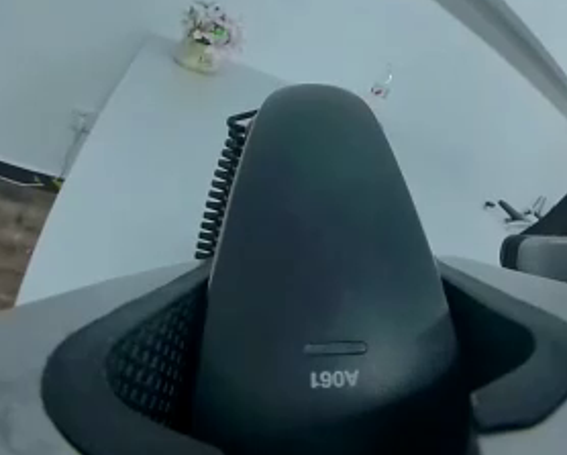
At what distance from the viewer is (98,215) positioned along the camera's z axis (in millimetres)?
306

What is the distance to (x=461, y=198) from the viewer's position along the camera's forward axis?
878 mm

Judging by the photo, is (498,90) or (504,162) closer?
(498,90)

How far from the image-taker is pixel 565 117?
175.0cm

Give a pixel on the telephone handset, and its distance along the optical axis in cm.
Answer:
[323, 282], 8.5 cm

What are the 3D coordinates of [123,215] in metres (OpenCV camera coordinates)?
(-0.169, -0.005, 0.321)

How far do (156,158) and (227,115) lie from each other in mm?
251

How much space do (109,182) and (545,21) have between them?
179.6cm

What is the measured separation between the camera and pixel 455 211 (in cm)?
77.1

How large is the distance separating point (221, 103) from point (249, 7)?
1.429 ft

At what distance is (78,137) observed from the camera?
3.218 ft

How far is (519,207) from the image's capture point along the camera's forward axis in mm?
2357

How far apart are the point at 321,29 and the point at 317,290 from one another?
107.3cm

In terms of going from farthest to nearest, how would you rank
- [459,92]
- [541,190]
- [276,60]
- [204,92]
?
[541,190]
[459,92]
[276,60]
[204,92]

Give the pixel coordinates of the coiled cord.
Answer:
(219, 182)

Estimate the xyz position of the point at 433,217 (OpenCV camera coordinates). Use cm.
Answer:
(33.7, -0.8, 67.0)

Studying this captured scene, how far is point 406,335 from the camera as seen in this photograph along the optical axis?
0.254 ft

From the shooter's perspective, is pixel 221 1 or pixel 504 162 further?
pixel 504 162

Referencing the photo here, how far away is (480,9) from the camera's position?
0.96 m
